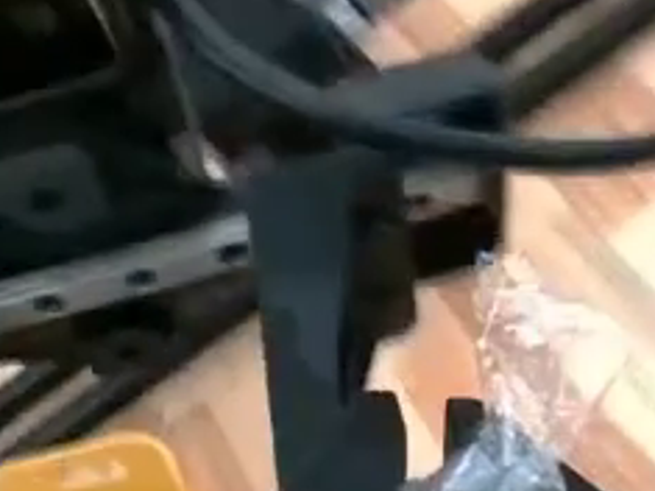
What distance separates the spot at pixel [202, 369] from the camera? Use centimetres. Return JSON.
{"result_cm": 55.6}

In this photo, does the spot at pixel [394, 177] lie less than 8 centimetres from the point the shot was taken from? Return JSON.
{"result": false}

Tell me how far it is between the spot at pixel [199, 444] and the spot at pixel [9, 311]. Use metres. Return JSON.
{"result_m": 0.349}

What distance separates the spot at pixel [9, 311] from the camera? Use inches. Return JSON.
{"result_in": 7.4}

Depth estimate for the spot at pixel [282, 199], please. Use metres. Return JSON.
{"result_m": 0.166}

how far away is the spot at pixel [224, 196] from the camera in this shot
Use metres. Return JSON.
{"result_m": 0.194}

